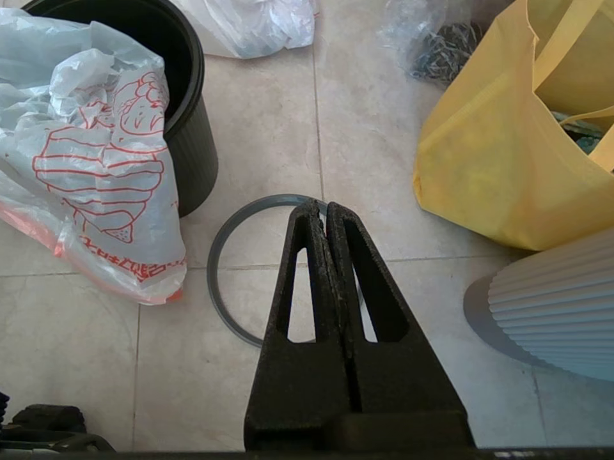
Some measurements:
How far away does the spot at pixel (x=410, y=82) sit from the point where this was shot?
A: 119 cm
B: 49 cm
C: 76 cm
Answer: C
How far away does the spot at pixel (x=476, y=89) sit from the point where this was shot?
A: 28 cm
B: 54 cm
C: 103 cm
Answer: B
Quick check: how far is the spot at pixel (x=476, y=89) from the spot at pixel (x=588, y=313)?
A: 30 cm
B: 19 cm
Answer: A
What depth does the camera see the spot at pixel (x=186, y=317) at?
A: 33 cm
B: 64 cm
C: 17 cm
D: 125 cm
Answer: B
Say the depth of the spot at pixel (x=323, y=61).
A: 118 cm
B: 77 cm
Answer: B
